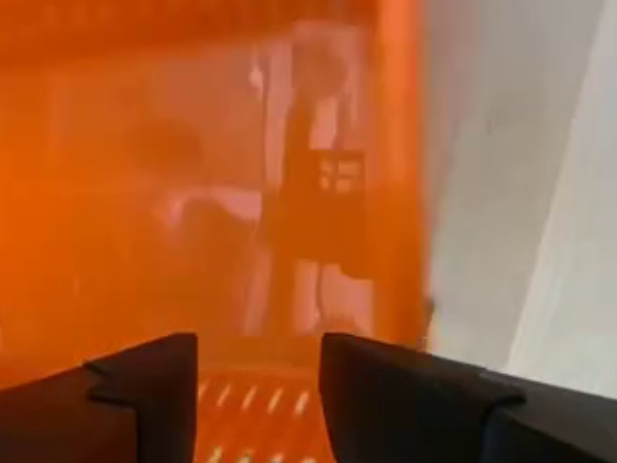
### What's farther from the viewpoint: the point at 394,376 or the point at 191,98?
the point at 191,98

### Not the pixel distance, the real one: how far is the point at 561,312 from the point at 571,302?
0.6 centimetres

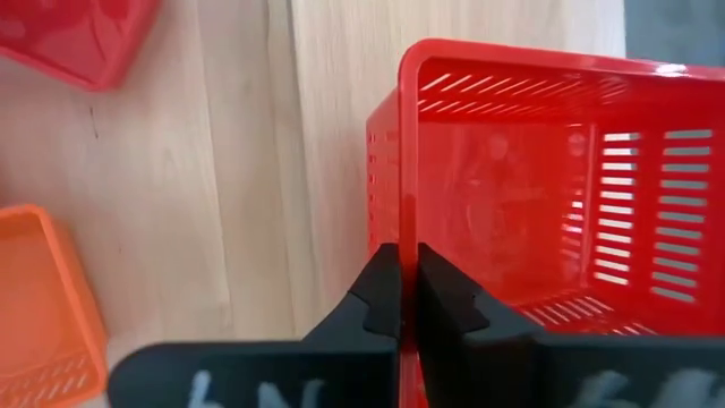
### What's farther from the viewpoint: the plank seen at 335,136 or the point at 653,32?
the point at 653,32

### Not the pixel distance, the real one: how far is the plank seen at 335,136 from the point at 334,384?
24.7 centimetres

